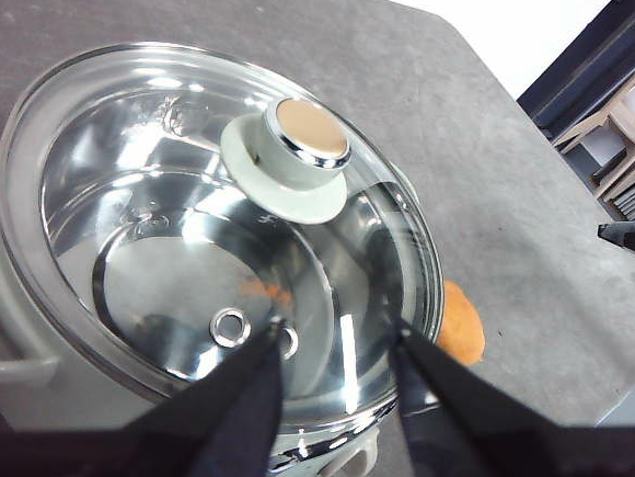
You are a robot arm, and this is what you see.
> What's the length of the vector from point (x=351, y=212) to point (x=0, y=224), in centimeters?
21.8
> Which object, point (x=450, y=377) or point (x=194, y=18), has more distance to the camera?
point (x=194, y=18)
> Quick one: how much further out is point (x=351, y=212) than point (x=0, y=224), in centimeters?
16.0
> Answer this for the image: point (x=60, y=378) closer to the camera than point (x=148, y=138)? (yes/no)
Yes
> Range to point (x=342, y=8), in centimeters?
84.0
